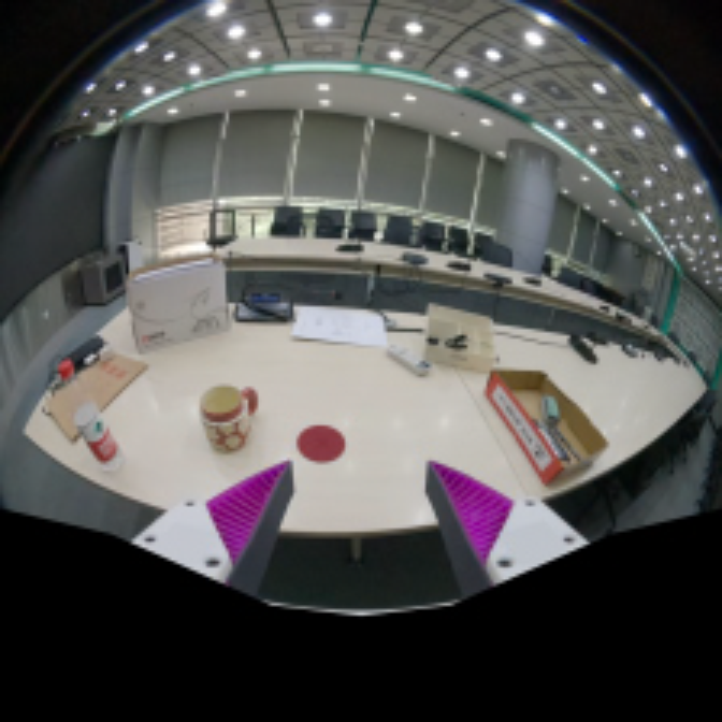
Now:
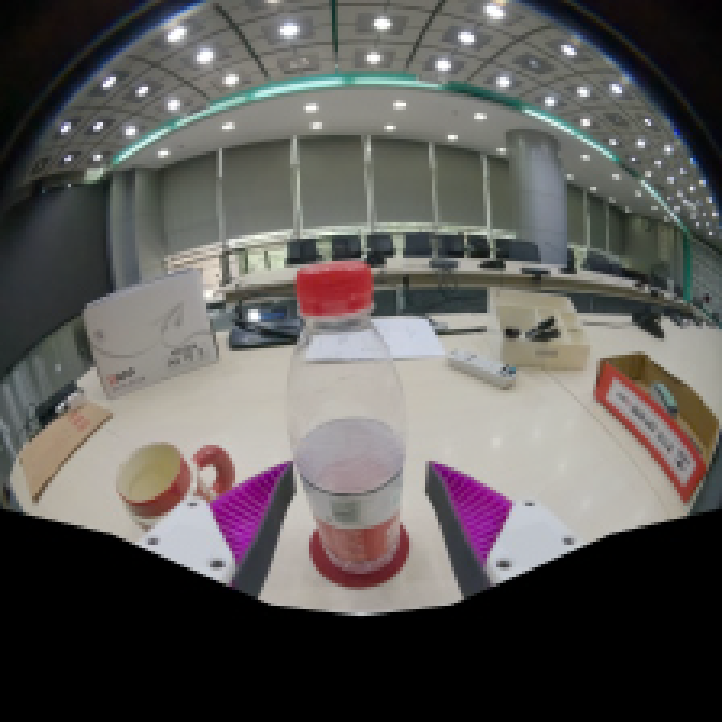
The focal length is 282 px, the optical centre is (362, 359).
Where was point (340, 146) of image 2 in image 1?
[343, 124]
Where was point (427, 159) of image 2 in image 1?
[426, 149]
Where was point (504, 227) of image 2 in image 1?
[486, 224]
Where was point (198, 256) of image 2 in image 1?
[188, 210]
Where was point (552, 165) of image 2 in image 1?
[547, 179]
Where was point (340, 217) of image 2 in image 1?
[329, 191]
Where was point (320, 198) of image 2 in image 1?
[314, 170]
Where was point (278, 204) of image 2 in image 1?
[272, 171]
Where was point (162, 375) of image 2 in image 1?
[185, 338]
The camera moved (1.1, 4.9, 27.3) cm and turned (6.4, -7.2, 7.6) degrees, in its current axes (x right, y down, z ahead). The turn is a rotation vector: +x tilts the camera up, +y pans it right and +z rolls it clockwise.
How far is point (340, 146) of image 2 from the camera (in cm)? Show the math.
Match in image 1: (343, 124)
Lens distortion: too large to triangulate
Estimated depth ≈ 410.3 cm
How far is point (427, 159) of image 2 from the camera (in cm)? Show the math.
Match in image 1: (426, 149)
Lens distortion: too large to triangulate
Estimated depth ≈ 451.5 cm
